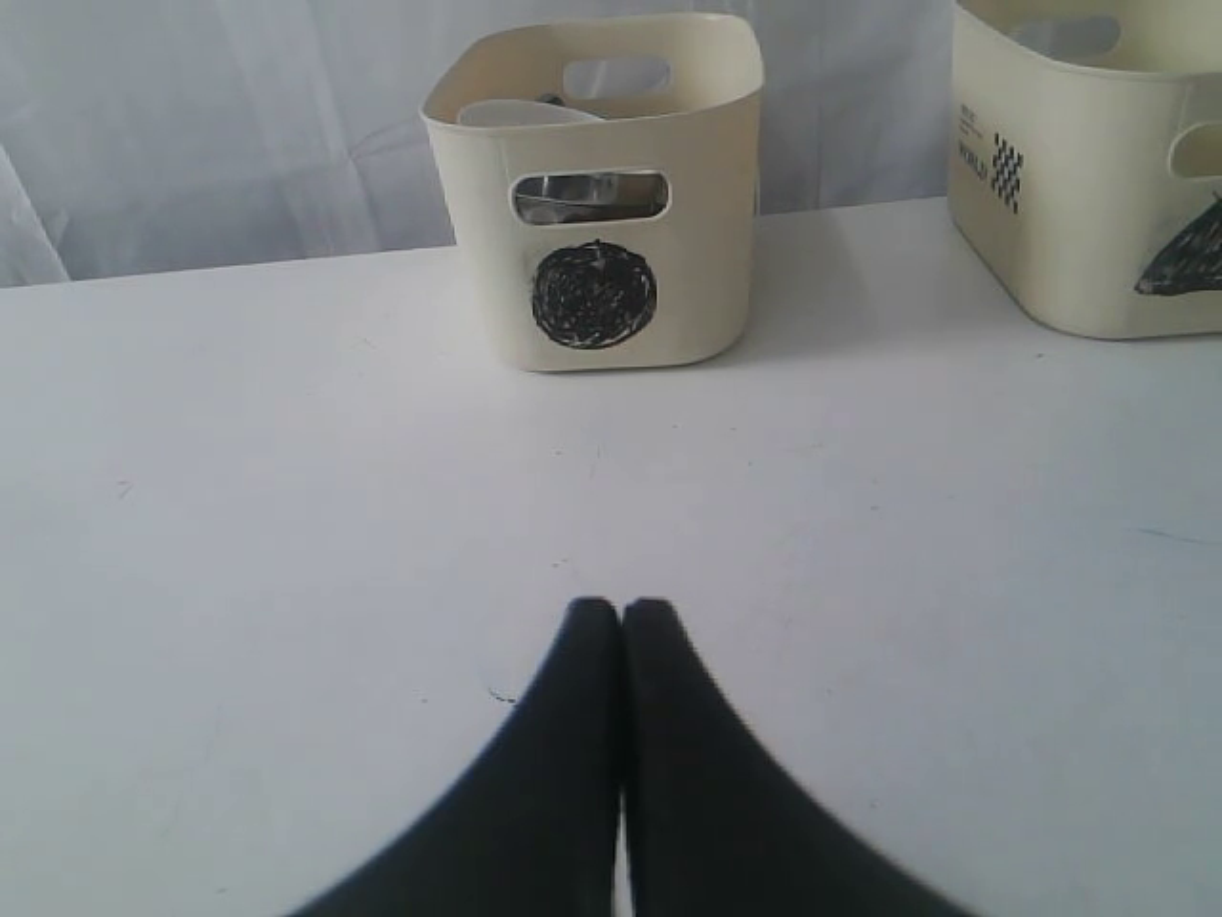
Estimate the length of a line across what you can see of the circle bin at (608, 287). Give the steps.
Actual size ~ 15.7 cm
Edge pixels: (449, 206), (755, 183)
Apparent size = sqrt((755 - 449)**2 + (206 - 183)**2) = 307 px
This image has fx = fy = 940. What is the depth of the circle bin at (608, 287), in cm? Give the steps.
Depth = focal length * actual size / apparent size = 940 * 15.7 / 307 = 48.1 cm
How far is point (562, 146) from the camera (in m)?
0.44
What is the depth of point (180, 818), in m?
0.31
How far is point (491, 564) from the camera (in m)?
0.40
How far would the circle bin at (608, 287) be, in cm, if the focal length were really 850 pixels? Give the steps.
Depth = focal length * actual size / apparent size = 850 * 15.7 / 307 = 43.5 cm
